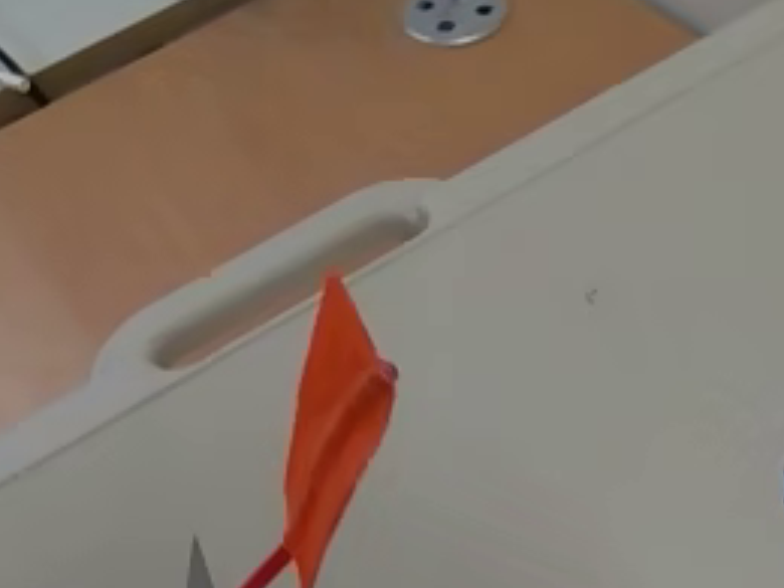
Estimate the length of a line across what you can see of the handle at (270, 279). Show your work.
Physical size: about 13.4 cm
Endpoints: (92, 381), (437, 184)
Size in pixels = sqrt((437 - 92)^2 + (381 - 184)^2) = 397 px
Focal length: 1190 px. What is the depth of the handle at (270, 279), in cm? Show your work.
Distance from the camera = focal length * physical size / size in pixels = 1190 * 13.4 / 397 = 40.2 cm
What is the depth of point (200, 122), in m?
0.78
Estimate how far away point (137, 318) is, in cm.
39.3
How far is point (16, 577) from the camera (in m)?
0.33
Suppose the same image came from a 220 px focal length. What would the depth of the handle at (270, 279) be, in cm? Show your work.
Distance from the camera = focal length * physical size / size in pixels = 220 * 13.4 / 397 = 7.4 cm
